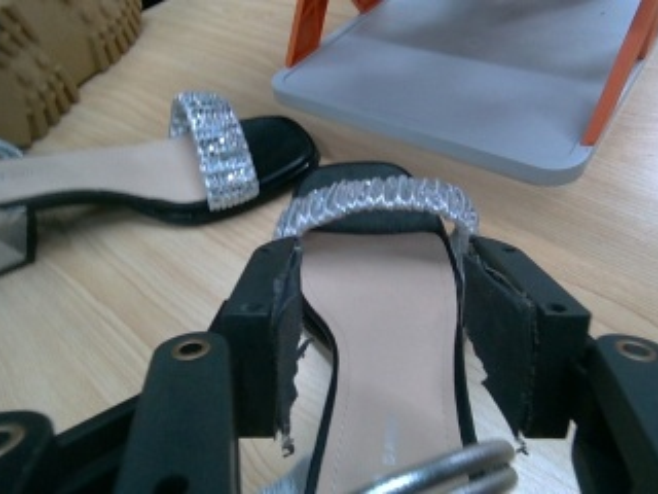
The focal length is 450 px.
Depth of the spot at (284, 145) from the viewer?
28.7 cm.
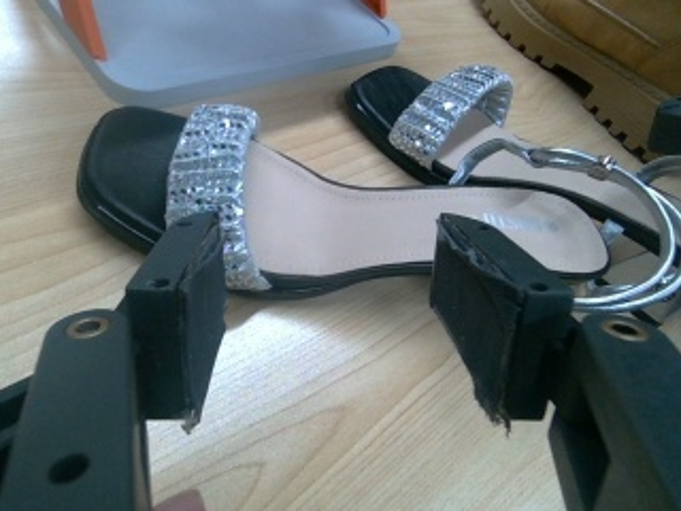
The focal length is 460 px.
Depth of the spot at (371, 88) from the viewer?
29.4 cm.
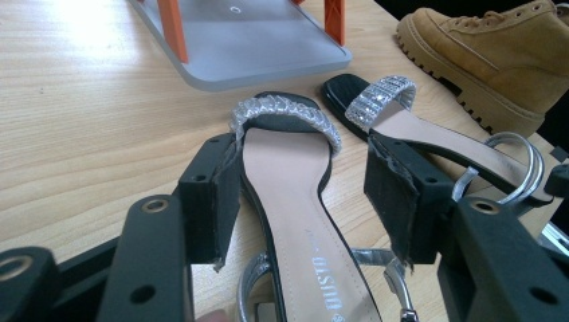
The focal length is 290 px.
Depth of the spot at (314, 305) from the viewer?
13.6 cm.
